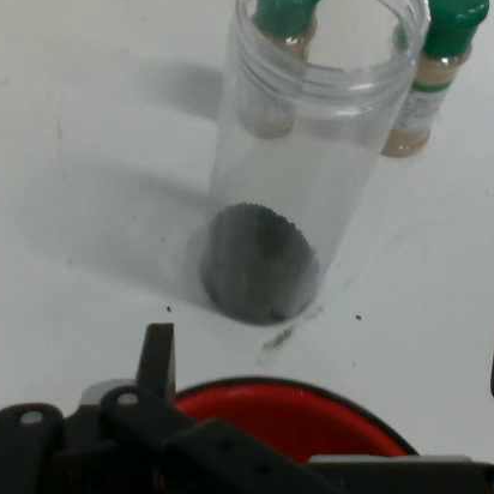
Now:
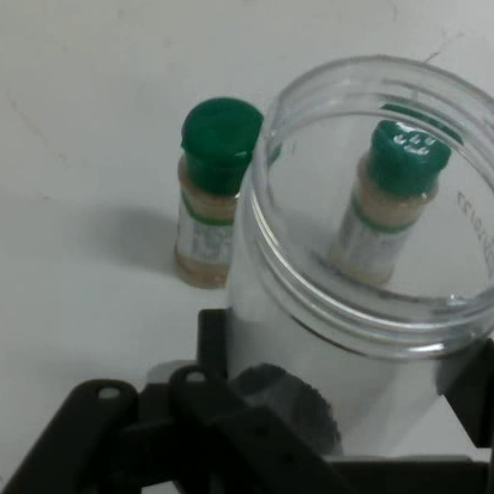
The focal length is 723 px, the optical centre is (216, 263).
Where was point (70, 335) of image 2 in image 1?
[134, 162]
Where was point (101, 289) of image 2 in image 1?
[163, 130]
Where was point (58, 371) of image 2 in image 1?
[121, 188]
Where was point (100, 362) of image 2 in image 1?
[157, 186]
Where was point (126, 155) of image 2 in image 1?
[196, 23]
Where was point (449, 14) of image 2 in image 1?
out of view
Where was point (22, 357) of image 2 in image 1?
[93, 175]
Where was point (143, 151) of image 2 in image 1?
[211, 22]
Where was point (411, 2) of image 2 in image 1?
out of view
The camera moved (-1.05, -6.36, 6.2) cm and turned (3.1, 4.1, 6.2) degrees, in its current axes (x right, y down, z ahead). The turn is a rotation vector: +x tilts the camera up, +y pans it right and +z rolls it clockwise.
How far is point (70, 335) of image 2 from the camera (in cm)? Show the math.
Match in image 1: (134, 162)
Lens distortion: small
With the camera's turn undone = (134, 162) rotated by (-3.1, -4.1, -6.2) degrees = (73, 213)
Parallax in y = 213 - 335 = -122 px
Pixels from centre = 213 - 263 = -50 px
Depth = (focal length × move down - pixels from centre × move ahead) / parallax = (723 × (-6.36) - (-50) × 6.2) / (-122) = (-4598.28 - (-310)) / (-122) = -4288.28 / (-122) = 35.1 cm
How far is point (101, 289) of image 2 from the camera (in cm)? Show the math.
Match in image 1: (163, 130)
Lens distortion: small
With the camera's turn undone = (163, 130) rotated by (-3.1, -4.1, -6.2) degrees = (99, 178)
Parallax in y = 178 - 289 = -111 px
Pixels from centre = 178 - 263 = -85 px
Depth = (focal length × move down - pixels from centre × move ahead) / parallax = (723 × (-6.36) - (-85) × 6.2) / (-111) = (-4598.28 - (-527)) / (-111) = -4071.28 / (-111) = 36.7 cm
